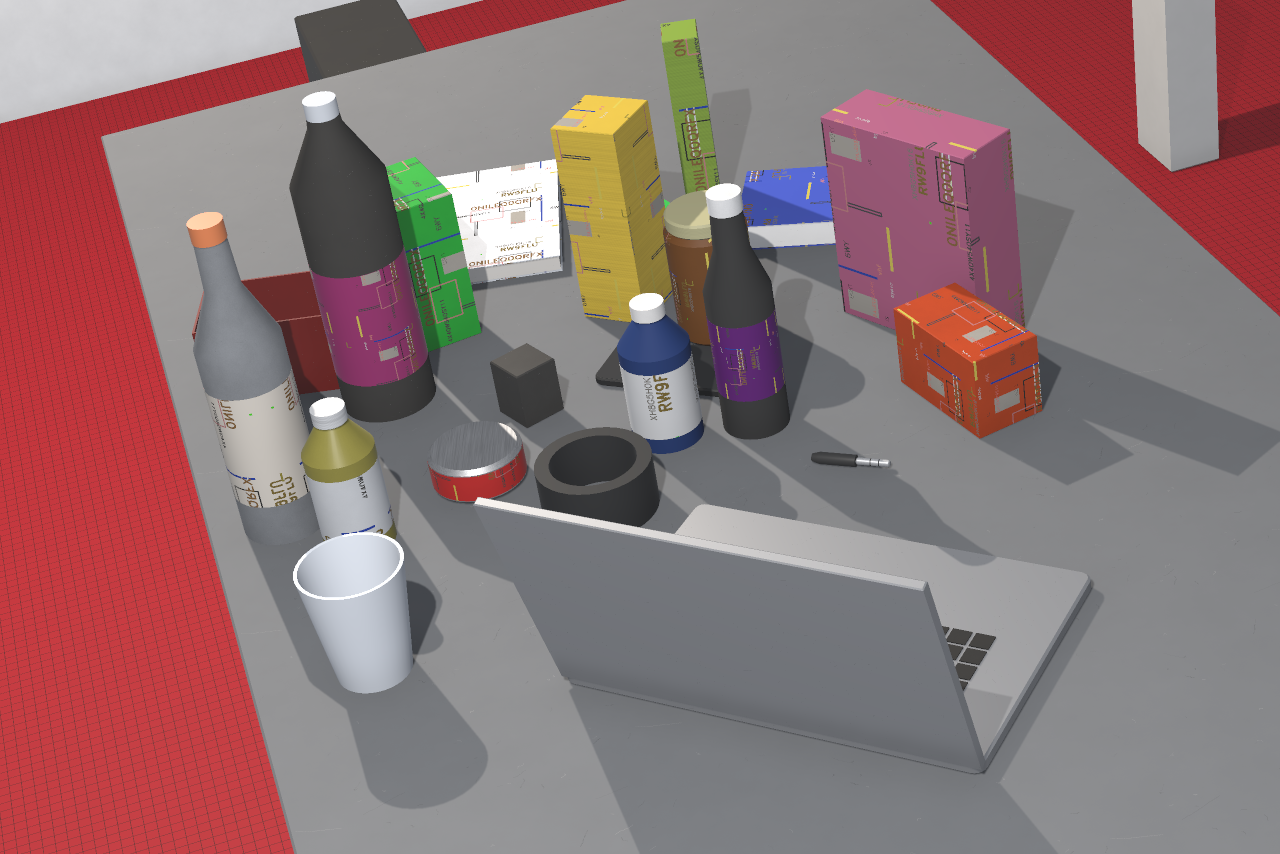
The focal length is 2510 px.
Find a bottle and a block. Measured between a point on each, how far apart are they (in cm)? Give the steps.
Bottle: at (659, 378), depth ≈ 216.4 cm
Block: at (527, 385), depth ≈ 225.6 cm
Difference across the image ≈ 11.8 cm
Depth difference = 225.6 − 216.4 = 9.2 cm
Distance = √(difference across the image² + depth difference²) = √(11.8² + 9.2²) = 15.0 cm
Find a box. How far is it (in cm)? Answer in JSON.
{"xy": [920, 206], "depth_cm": 221.5}
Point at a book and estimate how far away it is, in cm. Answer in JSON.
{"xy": [509, 220], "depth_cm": 258.3}
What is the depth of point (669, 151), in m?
2.701
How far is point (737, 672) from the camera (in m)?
1.827
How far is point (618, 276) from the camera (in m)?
2.382
